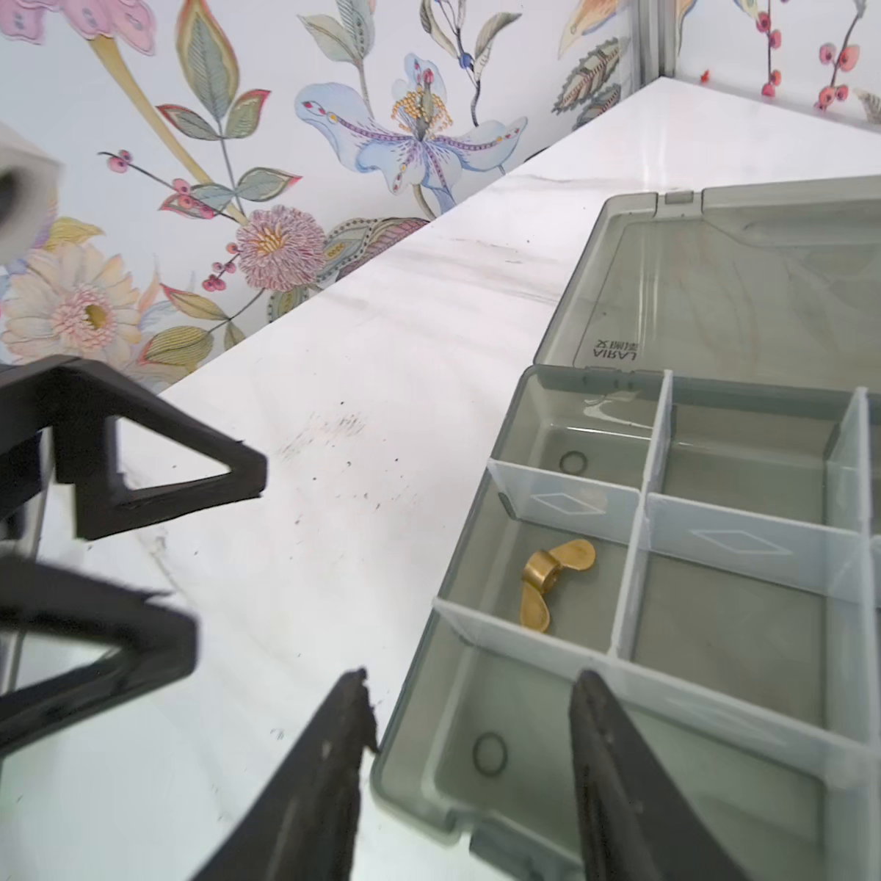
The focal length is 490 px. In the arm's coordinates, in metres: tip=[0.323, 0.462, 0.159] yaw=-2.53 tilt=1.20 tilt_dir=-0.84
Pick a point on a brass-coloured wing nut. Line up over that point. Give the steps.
Brass-coloured wing nut: at (547, 576)
Spot straight below the gripper: (563, 786)
Offset right in the image ~ 0.006 m, after correcting for the viewing angle (in raw pixels, the point is left of the landing spot)
Offset up in the image ~ 0.074 m
Image right, in the arm's axes = (cos(yaw), sin(yaw)) = (cos(-2.53), sin(-2.53)) = (-0.819, -0.574)
Image up, in the arm's axes = (-sin(yaw), cos(yaw)) = (0.574, -0.819)
Move = offset right * image right + offset up * image up = 0.006 * (-0.819, -0.574) + 0.074 * (0.574, -0.819) = (0.038, -0.064) m
Goal = tip + move = (0.323, 0.462) + (0.038, -0.064) = (0.361, 0.398) m
Distance to move = sqrt(0.038**2 + (-0.064)**2) = 0.074 m
Lined up before moving (within 0.02 m)? 0.074 >= 0.02, so no
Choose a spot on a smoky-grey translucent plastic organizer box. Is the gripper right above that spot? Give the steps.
Smoky-grey translucent plastic organizer box: at (424, 679)
Spot straight below the gripper: (563, 786)
Offset right in the image ~ -0.046 m
Offset up in the image ~ 0.031 m
Image right, in the arm's axes = (cos(yaw), sin(yaw)) = (cos(-2.53), sin(-2.53)) = (-0.819, -0.574)
Image up, in the arm's axes = (-sin(yaw), cos(yaw)) = (0.574, -0.819)
Move = offset right * image right + offset up * image up = -0.046 * (-0.819, -0.574) + 0.031 * (0.574, -0.819) = (0.055, 0.001) m
Goal = tip + move = (0.323, 0.462) + (0.055, 0.001) = (0.378, 0.463) m
Distance to move = sqrt(0.055**2 + 0.001**2) = 0.055 m
Lined up (within 0.02 m)? 0.055 >= 0.02, so no
